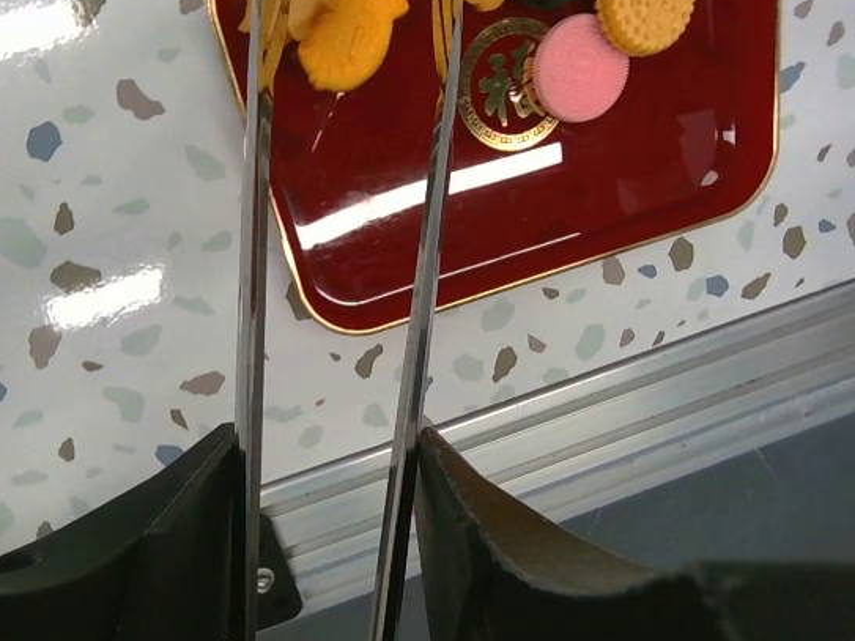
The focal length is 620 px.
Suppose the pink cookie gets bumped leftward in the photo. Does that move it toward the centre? yes
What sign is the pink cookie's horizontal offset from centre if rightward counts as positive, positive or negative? positive
